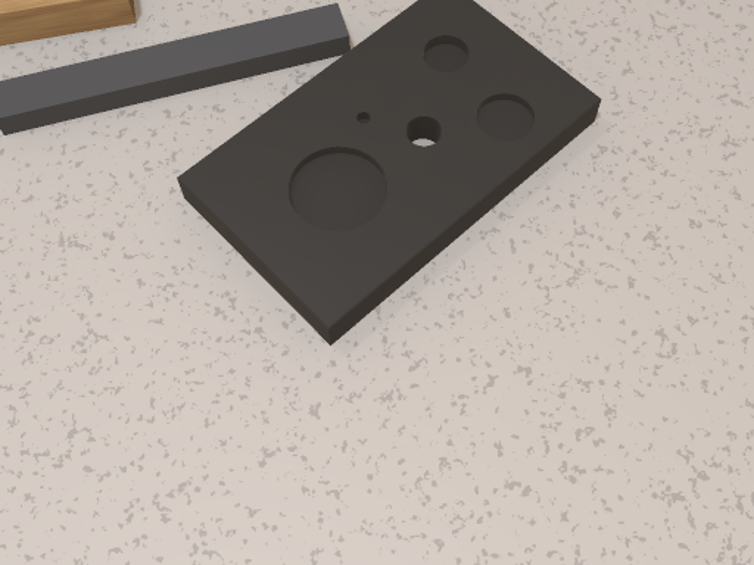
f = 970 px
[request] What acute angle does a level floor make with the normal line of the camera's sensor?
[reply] 64°
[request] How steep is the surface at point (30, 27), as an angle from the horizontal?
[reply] 90°
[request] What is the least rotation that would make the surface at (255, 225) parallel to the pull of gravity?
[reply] 90°
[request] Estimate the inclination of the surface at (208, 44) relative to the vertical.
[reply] 90°
